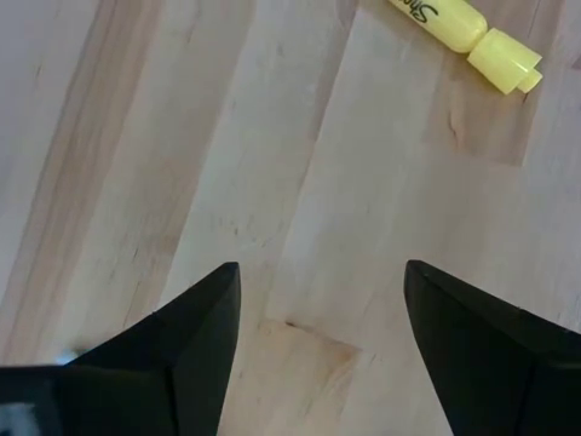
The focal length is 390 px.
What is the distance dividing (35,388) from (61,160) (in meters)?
0.18

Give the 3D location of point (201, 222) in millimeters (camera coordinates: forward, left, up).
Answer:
(178, 40, -2)

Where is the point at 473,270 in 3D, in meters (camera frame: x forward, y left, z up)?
(0.164, -0.077, -0.022)

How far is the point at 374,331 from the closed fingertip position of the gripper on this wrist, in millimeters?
68

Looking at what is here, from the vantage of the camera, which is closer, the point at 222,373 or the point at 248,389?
the point at 222,373

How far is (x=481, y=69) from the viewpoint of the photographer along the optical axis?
0.550 feet

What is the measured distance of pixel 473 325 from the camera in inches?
2.92

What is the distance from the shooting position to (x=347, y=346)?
6.54 inches

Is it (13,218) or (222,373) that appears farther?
(13,218)

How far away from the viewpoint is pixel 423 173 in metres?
0.17

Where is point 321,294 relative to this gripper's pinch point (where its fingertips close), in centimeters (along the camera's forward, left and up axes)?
(6.0, -0.2, -1.5)

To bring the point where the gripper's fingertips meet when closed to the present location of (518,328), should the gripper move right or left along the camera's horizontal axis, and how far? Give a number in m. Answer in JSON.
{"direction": "right", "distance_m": 0.028}

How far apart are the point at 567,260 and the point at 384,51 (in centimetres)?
11.9

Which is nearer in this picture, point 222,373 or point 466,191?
point 222,373

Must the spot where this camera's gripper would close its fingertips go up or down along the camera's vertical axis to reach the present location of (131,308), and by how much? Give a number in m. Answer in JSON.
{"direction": "down", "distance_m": 0.022}

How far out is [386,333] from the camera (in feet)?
0.54

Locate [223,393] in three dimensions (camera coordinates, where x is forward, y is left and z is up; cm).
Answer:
(8.8, 1.5, -3.9)

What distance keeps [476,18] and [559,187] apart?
79 mm

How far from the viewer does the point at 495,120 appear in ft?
0.56

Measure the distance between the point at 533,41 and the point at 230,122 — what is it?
0.14m

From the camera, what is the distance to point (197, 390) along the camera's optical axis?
2.78 inches

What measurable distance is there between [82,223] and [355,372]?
0.459ft

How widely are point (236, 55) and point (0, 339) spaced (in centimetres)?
17.2

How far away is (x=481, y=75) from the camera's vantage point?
0.566ft

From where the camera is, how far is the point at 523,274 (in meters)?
0.16
